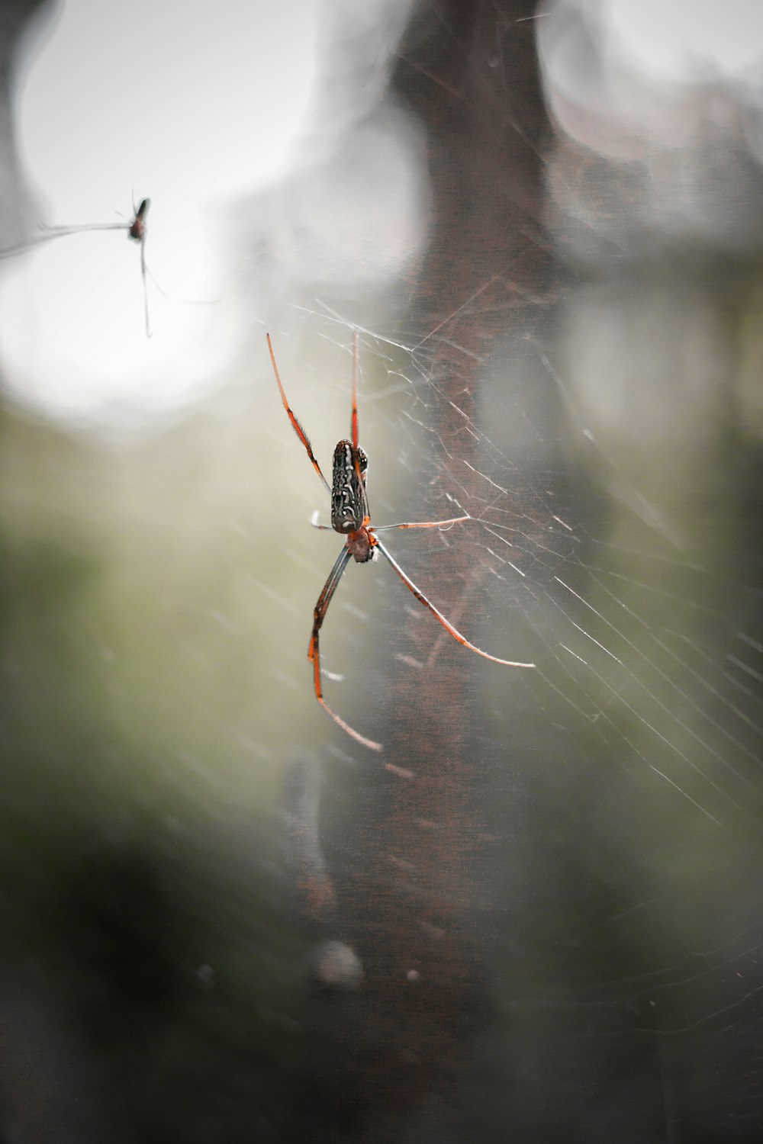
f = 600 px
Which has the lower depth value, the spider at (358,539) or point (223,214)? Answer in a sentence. Between the spider at (358,539) and point (223,214), the one more in the foreground is the spider at (358,539).
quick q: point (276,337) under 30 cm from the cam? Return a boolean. true
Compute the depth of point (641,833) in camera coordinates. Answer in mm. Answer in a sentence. The range from the camera to point (641,833) is 196 mm.
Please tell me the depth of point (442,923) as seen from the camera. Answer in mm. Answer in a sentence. The range from the camera to point (442,923) is 199 mm.
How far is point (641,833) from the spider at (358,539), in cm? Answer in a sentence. distance from point (641,833) to the spider at (358,539) is roughly 13.4 cm
